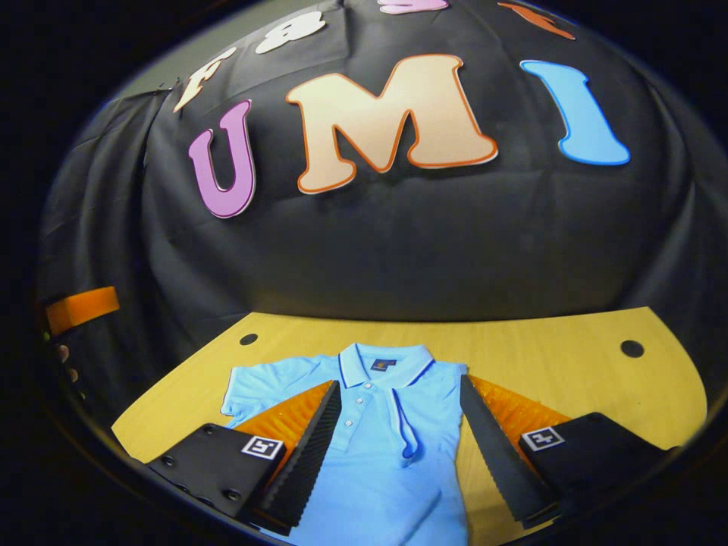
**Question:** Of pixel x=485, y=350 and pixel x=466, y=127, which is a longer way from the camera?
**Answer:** Pixel x=485, y=350.

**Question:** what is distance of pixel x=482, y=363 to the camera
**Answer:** Approx. 33.4 cm.

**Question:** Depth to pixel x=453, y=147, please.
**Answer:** Approx. 32.4 cm.

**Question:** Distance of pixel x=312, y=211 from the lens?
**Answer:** Approx. 45.3 cm.

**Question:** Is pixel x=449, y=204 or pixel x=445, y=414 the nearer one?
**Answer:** Pixel x=445, y=414.

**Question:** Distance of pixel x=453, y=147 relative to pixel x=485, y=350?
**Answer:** Approx. 39.5 cm.

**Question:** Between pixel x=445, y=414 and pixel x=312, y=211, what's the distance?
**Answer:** Approx. 44.9 cm.

